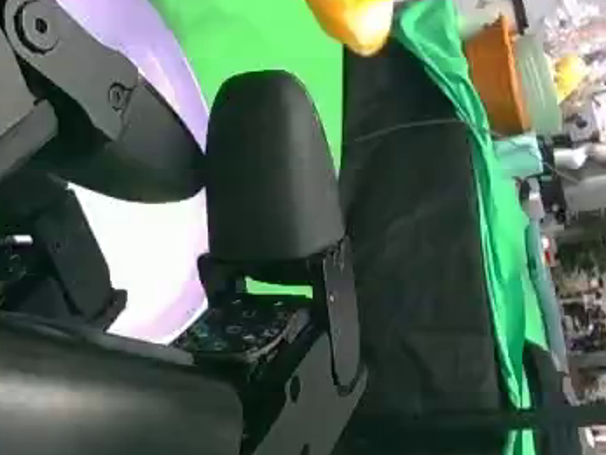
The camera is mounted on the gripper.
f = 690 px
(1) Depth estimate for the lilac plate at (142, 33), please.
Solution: 13.7 inches
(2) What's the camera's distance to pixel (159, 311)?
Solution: 12.1 inches
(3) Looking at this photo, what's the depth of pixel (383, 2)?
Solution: 12.4 inches
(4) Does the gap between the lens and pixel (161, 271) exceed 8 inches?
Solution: yes
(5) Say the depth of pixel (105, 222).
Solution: 11.7 inches
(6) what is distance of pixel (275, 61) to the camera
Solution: 22.4 inches
